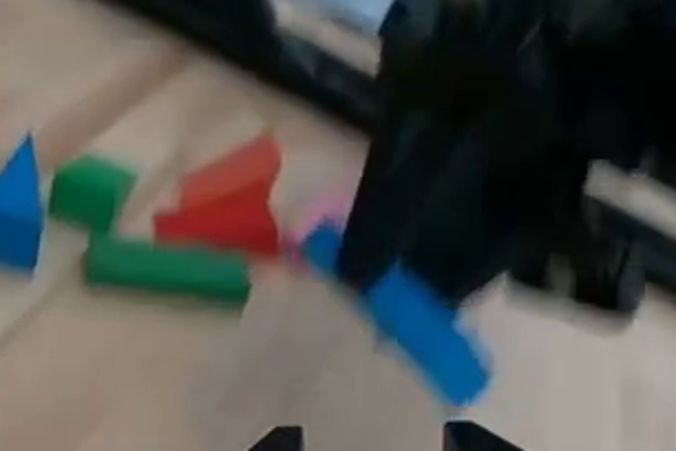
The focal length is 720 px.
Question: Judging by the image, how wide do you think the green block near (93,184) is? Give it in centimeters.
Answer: ~3.2 centimetres.

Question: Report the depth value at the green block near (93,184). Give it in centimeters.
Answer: ~32.9 centimetres.

